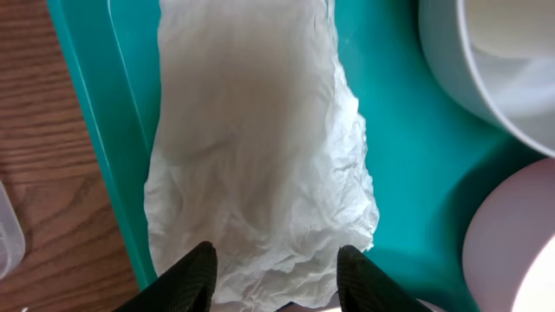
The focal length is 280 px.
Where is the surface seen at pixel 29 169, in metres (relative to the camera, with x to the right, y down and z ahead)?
(-0.127, 0.006, 0.142)

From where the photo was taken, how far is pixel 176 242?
0.407 ft

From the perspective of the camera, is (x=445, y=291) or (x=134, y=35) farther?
(x=445, y=291)

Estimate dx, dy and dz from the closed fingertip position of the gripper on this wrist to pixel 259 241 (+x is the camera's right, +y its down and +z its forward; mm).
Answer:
(-6, -2, 12)

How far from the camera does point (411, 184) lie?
5.63 inches

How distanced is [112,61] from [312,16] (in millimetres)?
89

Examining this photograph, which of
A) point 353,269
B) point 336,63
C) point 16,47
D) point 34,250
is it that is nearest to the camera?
point 353,269

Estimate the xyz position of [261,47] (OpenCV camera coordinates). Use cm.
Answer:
(-0.6, -4.1, 10.4)

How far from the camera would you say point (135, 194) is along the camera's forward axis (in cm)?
13.5

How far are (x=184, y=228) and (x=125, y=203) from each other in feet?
0.112

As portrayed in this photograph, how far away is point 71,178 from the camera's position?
0.471 feet

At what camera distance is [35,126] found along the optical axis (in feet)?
0.448

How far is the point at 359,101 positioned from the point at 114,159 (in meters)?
0.115

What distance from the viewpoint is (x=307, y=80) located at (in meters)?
0.103

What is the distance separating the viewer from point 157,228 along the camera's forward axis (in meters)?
0.134

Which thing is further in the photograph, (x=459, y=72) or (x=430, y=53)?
(x=430, y=53)

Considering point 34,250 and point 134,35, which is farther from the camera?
point 34,250

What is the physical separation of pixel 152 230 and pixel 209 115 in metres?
0.066

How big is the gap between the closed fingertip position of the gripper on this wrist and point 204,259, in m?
0.025

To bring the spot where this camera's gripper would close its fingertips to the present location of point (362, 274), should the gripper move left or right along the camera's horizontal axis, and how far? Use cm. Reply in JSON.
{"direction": "right", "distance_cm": 2.2}

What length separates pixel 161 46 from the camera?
0.120 m

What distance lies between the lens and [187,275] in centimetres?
6.9

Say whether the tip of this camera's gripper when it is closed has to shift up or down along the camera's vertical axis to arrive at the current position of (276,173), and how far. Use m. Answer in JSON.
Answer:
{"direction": "up", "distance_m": 0.027}

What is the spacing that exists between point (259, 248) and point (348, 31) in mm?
100

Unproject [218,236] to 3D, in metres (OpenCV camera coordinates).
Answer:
(-0.023, 0.031, 0.110)

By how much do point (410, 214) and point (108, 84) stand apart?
159mm

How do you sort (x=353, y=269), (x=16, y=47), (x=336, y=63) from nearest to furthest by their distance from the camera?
(x=353, y=269) → (x=336, y=63) → (x=16, y=47)
